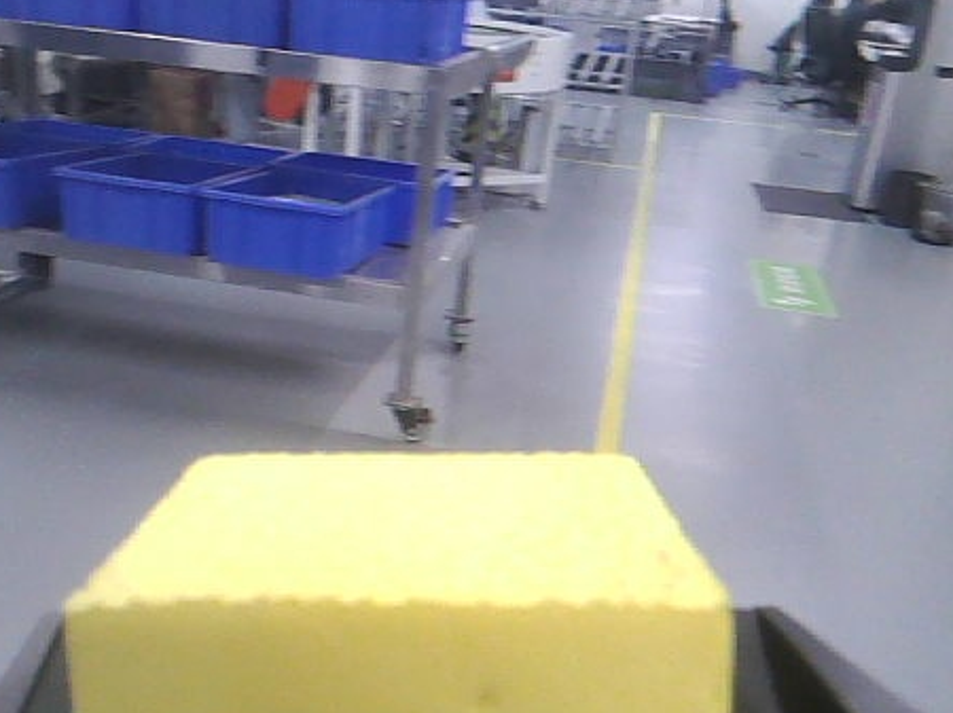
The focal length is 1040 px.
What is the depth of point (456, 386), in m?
2.83
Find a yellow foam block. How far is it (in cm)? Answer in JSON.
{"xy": [407, 697], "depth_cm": 7.6}
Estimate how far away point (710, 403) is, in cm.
289.6
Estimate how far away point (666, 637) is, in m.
0.08
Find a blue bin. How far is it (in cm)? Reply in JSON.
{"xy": [225, 7], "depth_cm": 219.9}
